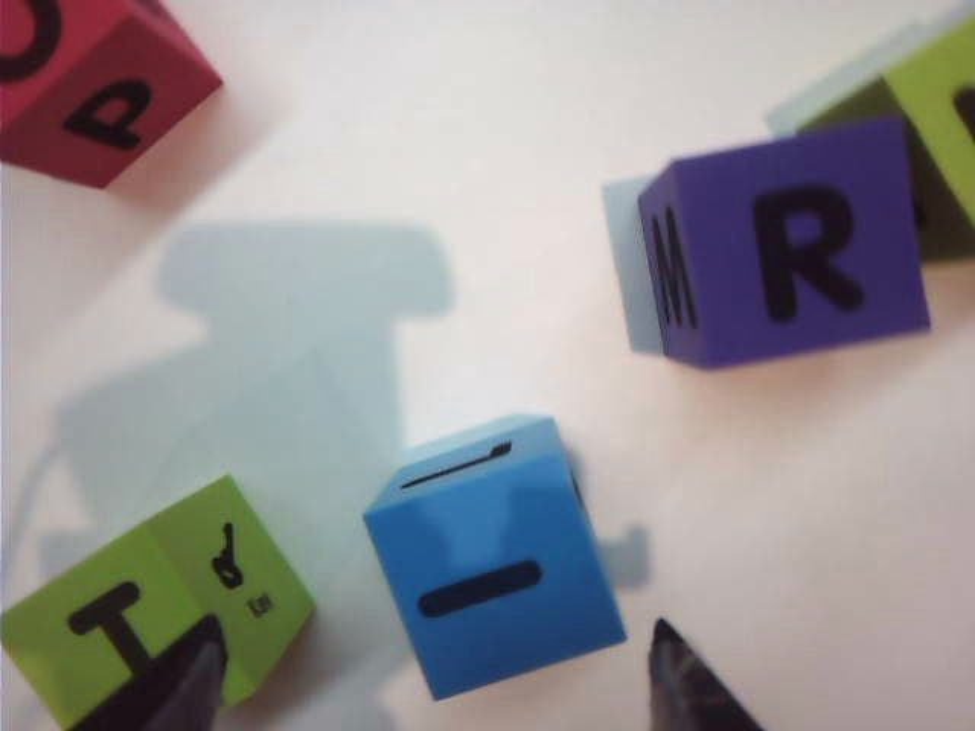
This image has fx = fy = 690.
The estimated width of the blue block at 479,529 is 5 centimetres.
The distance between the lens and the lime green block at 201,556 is 18 centimetres.
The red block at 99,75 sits 17 centimetres from the camera.
